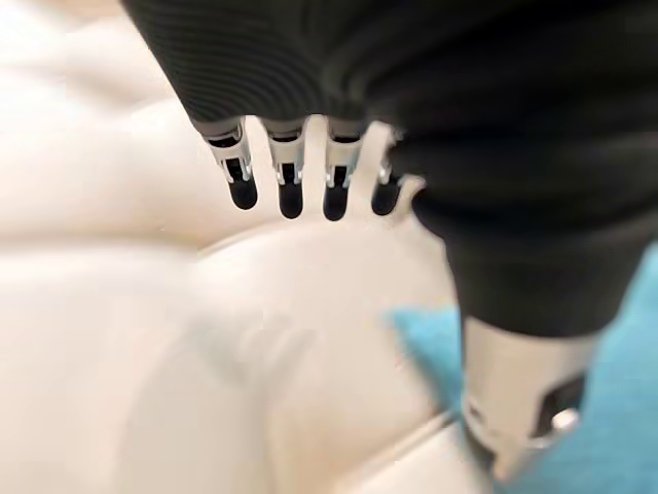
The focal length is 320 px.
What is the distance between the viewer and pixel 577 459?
0.483 feet

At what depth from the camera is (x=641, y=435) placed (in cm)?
14.9

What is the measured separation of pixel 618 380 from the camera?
165 mm

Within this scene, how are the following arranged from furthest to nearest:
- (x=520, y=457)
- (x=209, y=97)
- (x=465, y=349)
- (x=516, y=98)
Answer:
1. (x=520, y=457)
2. (x=465, y=349)
3. (x=209, y=97)
4. (x=516, y=98)

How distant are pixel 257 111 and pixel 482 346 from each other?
0.074 metres

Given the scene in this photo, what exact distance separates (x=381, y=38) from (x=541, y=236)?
0.035 metres

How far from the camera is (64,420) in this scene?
141 millimetres

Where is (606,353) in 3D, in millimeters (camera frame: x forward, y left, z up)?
(175, -147, -48)

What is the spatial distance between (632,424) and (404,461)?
0.110 metres

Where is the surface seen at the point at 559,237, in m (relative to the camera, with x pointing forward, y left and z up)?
(0.046, -0.032, 0.004)

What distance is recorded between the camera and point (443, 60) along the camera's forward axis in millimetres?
38

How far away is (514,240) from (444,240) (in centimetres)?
1.1

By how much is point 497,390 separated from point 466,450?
10.8 centimetres

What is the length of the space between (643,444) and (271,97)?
0.691 ft

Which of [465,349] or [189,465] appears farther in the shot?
[189,465]

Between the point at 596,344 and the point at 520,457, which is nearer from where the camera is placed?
the point at 596,344

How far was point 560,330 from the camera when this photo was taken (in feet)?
0.219

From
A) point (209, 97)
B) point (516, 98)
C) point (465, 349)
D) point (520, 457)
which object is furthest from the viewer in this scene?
point (520, 457)

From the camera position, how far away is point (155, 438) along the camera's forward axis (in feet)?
0.511

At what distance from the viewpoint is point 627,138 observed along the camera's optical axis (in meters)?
0.037

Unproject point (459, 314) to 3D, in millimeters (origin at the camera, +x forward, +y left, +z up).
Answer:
(81, -31, -12)

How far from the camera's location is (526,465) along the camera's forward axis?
0.490 ft

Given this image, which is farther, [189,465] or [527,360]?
[189,465]
